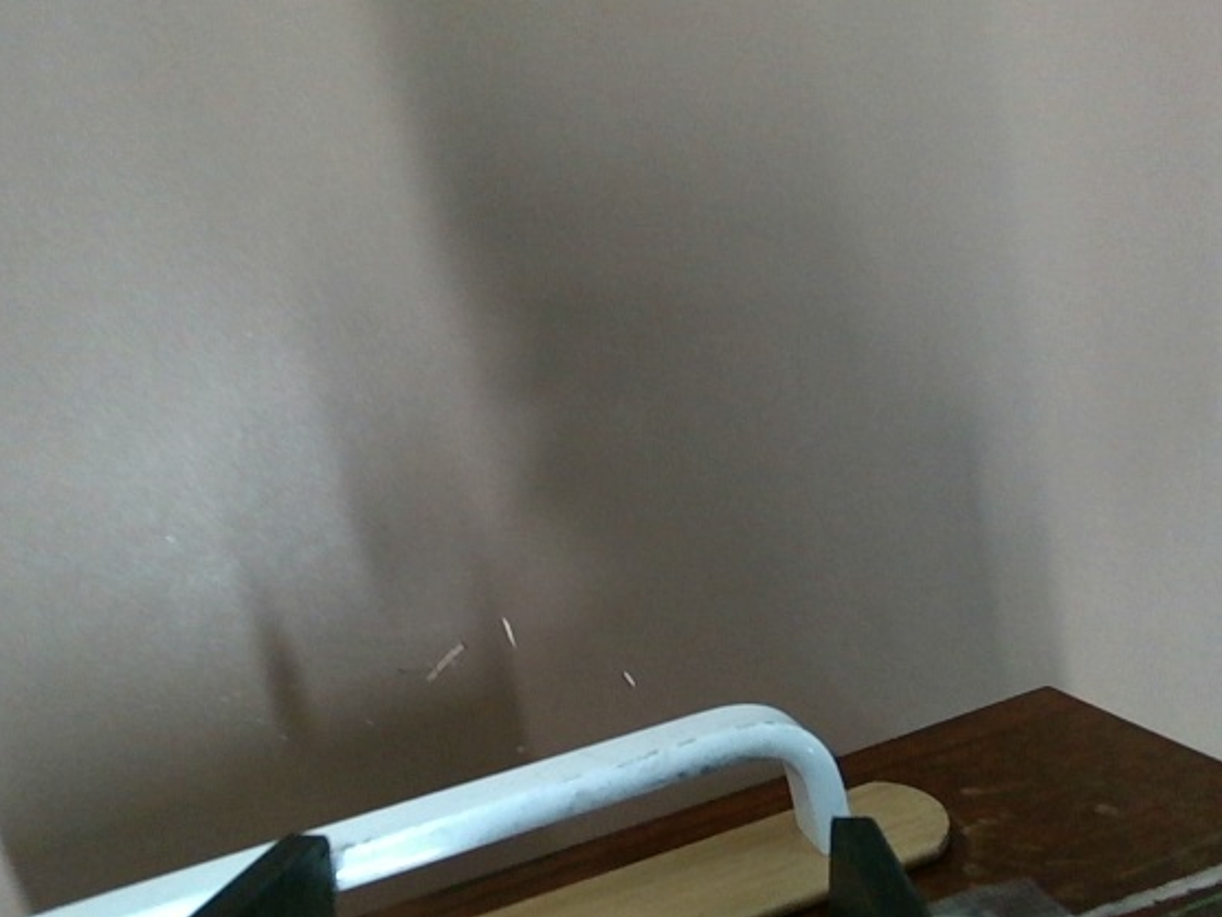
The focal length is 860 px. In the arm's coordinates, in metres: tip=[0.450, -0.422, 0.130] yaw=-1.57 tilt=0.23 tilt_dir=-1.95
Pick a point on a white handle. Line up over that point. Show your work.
White handle: pixel (398, 838)
Spot straight below the gripper: (518, 632)
Error right in the picture: about -0.033 m
Error up in the picture: about 0.009 m, after correcting for the viewing angle (in raw pixels, the point is below the landing spot)
Picture right, in the arm's axes = (cos(yaw), sin(yaw)) = (cos(-1.57), sin(-1.57)) = (0.001, -1.000)
Picture up, in the arm's axes = (-sin(yaw), cos(yaw)) = (1.000, 0.001)
Move = error right * picture right + error up * picture up = -0.033 * (0.001, -1.000) + 0.009 * (1.000, 0.001) = (0.009, 0.033) m
New position = tip + move = (0.450, -0.422) + (0.009, 0.033) = (0.459, -0.389) m
Length of the move = sqrt(0.009^2 + 0.033^2) = 0.034 m
Already lined up (within 0.02 m)? 0.034 >= 0.02, so no
